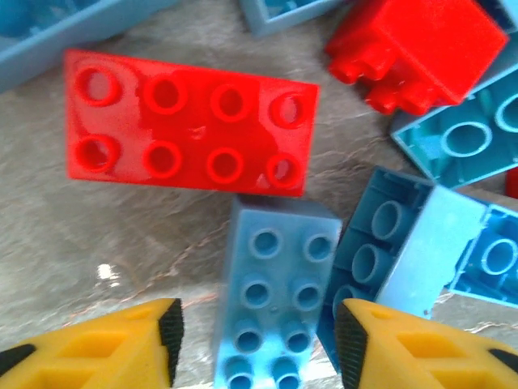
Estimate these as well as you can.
(1) Which side should I shove the red lego at (151, 121) from, left or right, so it slides out of the frame across the closer side edge?
Solution: right
(2) Suppose a caption reads 'the small teal brick at (283, 239) appears on the right side of the red lego at (151, 121)'. Is the caption in error?
Solution: no
(3) A horizontal line sweeps down the photo from the top edge. Which of the red lego at (151, 121) or the small teal brick at (283, 239) does it touch first?
Solution: the red lego
